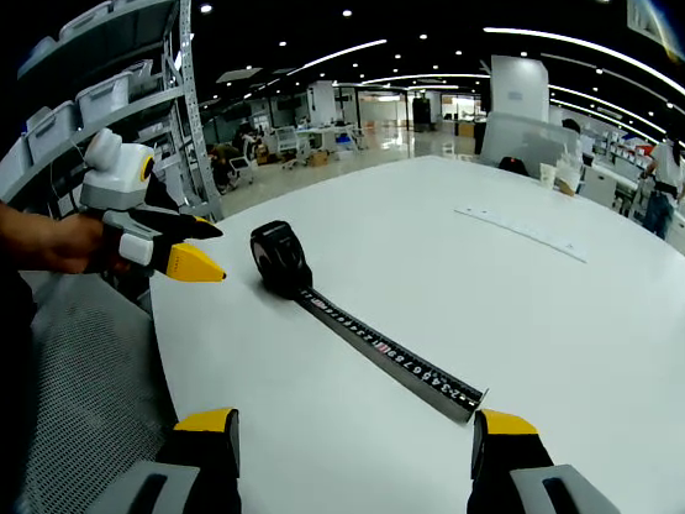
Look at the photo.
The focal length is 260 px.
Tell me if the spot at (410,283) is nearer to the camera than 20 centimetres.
Nope
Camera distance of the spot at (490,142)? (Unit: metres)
The camera is 0.994 metres from the spot at (490,142).
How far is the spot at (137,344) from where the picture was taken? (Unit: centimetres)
That's 26.5 centimetres.
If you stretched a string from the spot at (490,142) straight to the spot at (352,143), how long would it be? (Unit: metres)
Straight line: 3.949 metres.
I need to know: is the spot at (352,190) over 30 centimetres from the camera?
Yep
